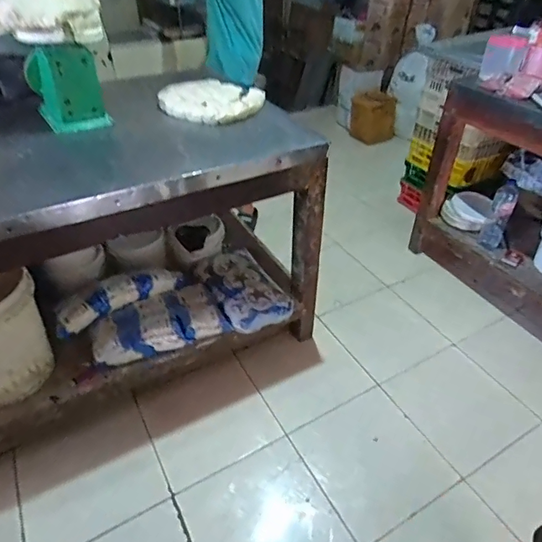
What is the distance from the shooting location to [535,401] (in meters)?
1.578

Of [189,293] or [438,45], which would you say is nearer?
[189,293]

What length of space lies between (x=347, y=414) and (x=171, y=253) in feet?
2.918

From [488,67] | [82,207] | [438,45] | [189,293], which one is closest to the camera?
[82,207]

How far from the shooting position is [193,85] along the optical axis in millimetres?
1471

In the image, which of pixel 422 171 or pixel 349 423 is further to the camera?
pixel 422 171

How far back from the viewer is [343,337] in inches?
83.95

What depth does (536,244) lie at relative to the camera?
5.946ft

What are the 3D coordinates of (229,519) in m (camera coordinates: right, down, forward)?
(-0.121, 0.730, 1.277)

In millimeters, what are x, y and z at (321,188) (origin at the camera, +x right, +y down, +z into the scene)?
(156, -258, 1354)

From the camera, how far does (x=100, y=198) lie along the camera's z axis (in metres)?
1.022

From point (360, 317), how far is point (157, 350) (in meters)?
1.022

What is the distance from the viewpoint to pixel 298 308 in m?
1.655

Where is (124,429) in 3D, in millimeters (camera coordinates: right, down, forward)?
(-510, 552, 1512)

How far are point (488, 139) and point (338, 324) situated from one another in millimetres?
1114

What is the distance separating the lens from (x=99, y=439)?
1.511 metres

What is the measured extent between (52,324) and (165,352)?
36.5 centimetres

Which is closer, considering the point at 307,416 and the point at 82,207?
the point at 82,207

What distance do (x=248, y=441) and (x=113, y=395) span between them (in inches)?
18.55

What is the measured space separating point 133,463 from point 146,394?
26.0 cm

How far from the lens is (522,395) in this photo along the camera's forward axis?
1.595 meters

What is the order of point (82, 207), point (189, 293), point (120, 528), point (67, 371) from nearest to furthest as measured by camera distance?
point (82, 207)
point (120, 528)
point (67, 371)
point (189, 293)

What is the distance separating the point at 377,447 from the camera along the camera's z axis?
1426mm
